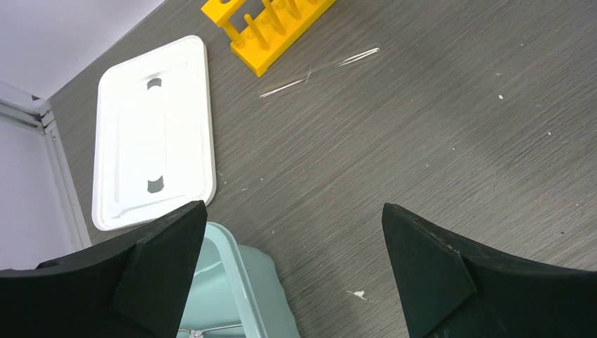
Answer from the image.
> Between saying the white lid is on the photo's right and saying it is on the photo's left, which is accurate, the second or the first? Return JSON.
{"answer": "the second"}
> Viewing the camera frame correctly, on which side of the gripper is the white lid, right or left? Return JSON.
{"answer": "left"}
